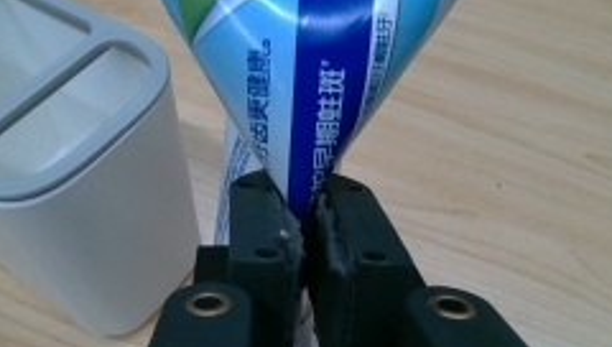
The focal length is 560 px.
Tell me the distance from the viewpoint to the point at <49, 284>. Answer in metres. 0.191 m
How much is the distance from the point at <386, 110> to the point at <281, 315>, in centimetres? 25.2 cm
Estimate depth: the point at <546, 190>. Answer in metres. 0.287 m
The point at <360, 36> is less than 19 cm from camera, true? Yep
